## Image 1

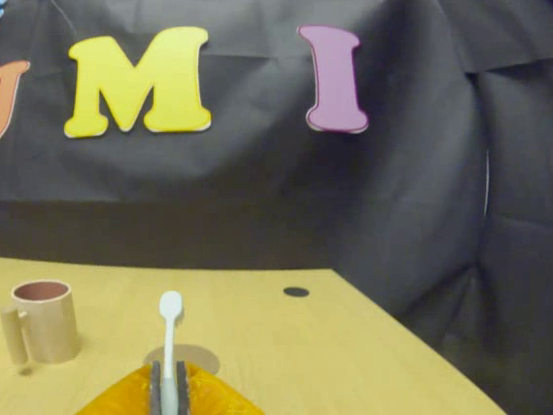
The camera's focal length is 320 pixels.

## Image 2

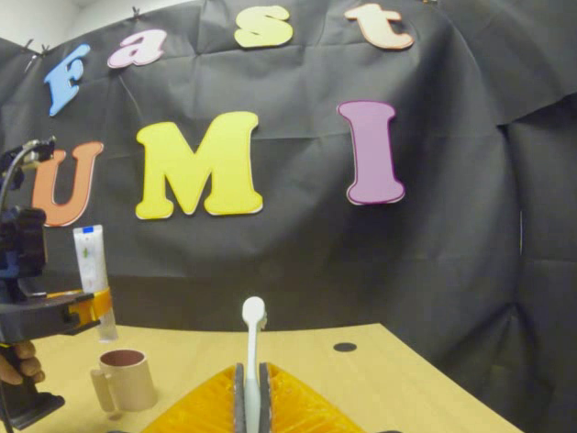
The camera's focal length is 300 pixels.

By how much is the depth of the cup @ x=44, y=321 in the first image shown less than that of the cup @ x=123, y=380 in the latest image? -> 0.054 metres.
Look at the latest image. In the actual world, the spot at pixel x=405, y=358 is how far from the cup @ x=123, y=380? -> Approximately 0.537 metres.
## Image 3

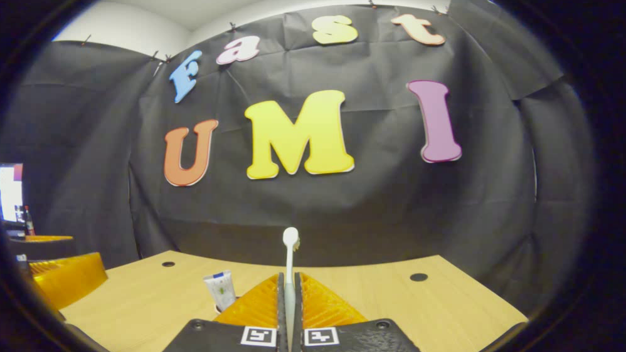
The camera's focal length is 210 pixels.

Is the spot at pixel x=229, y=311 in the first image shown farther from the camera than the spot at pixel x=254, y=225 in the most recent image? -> No.
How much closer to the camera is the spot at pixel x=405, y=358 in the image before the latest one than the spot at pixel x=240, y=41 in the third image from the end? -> 0.167 metres.
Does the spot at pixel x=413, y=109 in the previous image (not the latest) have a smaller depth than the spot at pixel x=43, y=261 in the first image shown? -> No.
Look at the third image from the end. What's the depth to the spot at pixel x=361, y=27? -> Approximately 0.702 metres.
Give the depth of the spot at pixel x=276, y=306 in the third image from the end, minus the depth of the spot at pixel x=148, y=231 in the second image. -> -0.219 metres.
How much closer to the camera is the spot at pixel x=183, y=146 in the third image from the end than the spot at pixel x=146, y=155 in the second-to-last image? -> 0.119 metres.
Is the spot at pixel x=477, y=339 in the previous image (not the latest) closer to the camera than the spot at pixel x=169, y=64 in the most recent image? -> Yes.
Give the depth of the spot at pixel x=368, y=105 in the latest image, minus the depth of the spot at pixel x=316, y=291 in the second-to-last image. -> -0.112 metres.
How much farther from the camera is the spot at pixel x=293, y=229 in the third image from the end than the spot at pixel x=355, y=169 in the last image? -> 0.119 metres.
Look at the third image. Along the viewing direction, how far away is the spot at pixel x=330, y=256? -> Approximately 0.617 metres.
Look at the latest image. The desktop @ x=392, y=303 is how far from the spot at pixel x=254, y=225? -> Approximately 0.514 metres.
